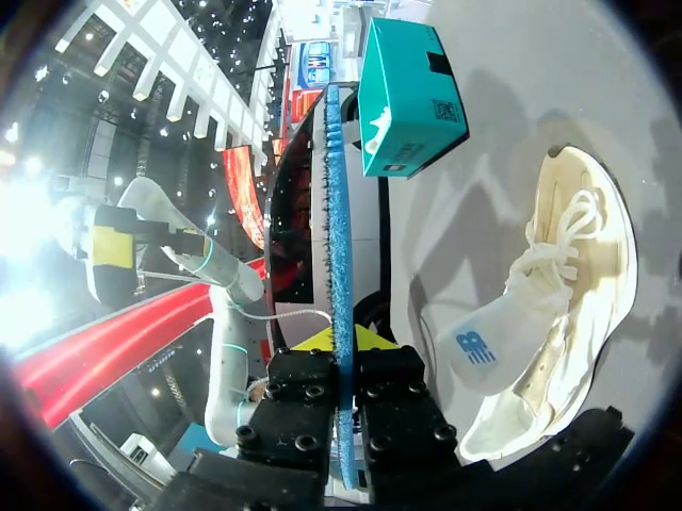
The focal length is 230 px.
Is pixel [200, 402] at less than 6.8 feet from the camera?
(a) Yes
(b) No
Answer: (b) No
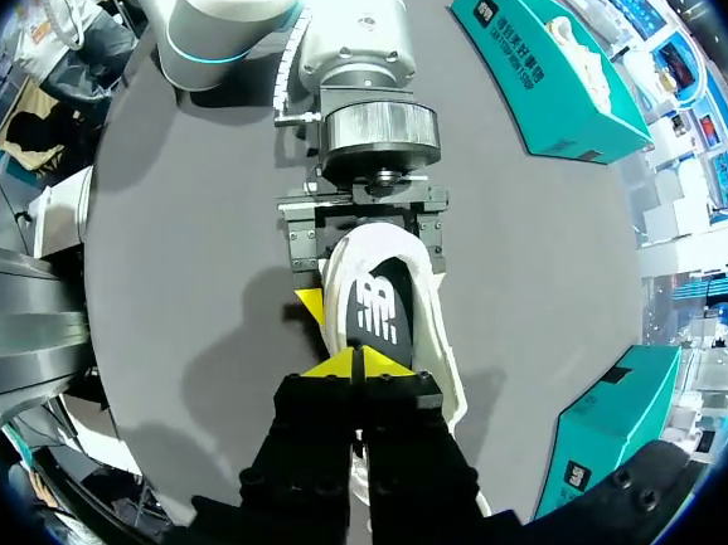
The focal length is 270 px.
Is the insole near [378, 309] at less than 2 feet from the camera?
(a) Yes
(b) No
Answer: (a) Yes
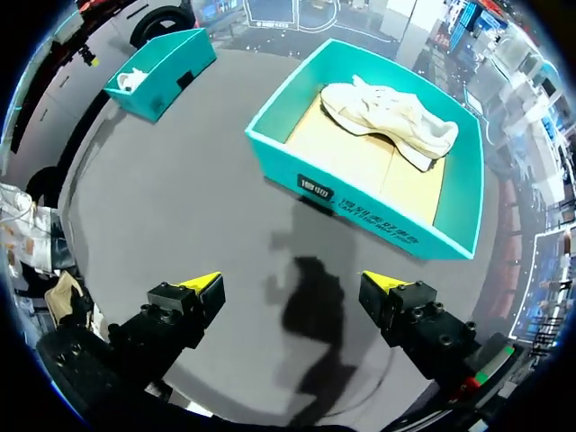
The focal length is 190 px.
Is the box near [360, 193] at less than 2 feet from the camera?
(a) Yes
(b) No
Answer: (a) Yes
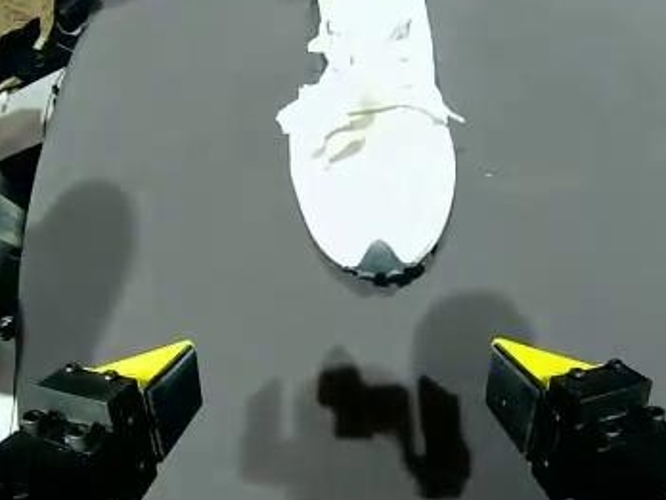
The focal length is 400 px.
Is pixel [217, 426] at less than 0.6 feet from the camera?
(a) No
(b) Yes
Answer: (a) No
